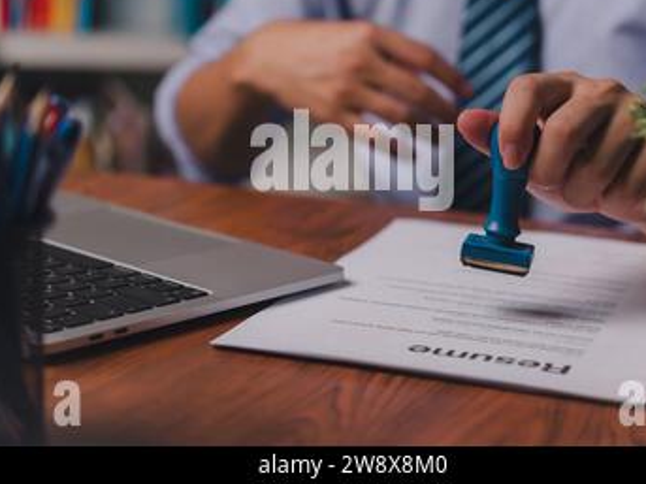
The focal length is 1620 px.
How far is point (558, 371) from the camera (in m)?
0.801
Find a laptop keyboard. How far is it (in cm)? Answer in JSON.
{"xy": [91, 290], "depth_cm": 85.9}
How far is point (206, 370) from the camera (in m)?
0.811
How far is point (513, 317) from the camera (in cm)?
87.1
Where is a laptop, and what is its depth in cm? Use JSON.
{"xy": [147, 275], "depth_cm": 89.3}
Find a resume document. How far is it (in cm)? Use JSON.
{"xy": [492, 315], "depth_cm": 87.3}
